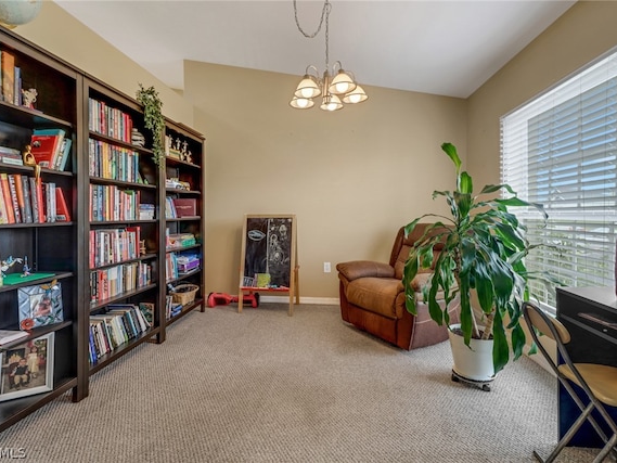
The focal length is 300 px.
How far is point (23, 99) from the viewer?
5.01 ft

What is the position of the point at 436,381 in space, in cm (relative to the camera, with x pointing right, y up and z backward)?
(85, -99, -205)

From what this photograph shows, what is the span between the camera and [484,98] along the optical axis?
3.25 meters

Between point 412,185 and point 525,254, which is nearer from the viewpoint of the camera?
point 525,254

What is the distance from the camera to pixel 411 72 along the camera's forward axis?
3.16m

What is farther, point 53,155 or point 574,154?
point 574,154

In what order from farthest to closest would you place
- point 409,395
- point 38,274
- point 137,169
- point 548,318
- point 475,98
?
point 475,98, point 137,169, point 409,395, point 38,274, point 548,318

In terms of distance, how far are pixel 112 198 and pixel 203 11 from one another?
1.80m

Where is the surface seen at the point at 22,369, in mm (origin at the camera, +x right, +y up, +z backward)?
(-1496, -719, -1516)

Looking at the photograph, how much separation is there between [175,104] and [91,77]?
1.70m

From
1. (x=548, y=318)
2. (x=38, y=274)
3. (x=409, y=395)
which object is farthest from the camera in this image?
(x=409, y=395)

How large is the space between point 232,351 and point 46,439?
1.21 metres

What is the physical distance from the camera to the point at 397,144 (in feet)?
12.1

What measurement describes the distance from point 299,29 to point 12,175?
2350 millimetres

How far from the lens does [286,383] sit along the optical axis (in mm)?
1973

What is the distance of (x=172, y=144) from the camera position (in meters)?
3.05

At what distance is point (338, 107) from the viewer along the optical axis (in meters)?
2.30

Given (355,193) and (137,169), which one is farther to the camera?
(355,193)

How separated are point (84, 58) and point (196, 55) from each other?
1482 millimetres

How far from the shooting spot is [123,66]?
2.64 meters

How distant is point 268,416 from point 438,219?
2940 mm

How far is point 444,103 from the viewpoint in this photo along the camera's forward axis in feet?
12.1

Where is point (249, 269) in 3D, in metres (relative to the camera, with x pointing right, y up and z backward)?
(-0.68, -0.43, -3.43)
